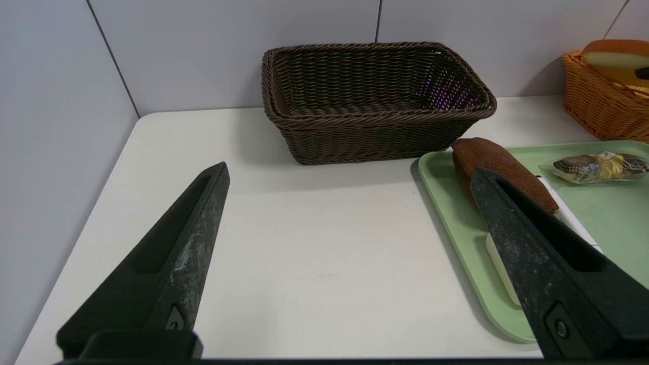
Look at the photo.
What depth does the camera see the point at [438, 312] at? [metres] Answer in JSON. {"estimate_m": 0.319}
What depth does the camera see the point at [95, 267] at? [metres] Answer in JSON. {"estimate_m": 0.350}
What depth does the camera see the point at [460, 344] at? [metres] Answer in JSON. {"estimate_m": 0.297}
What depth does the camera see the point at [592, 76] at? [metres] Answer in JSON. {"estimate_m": 0.503}
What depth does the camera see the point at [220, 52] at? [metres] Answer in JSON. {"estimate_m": 0.506}
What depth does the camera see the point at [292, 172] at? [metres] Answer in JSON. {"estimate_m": 0.460}
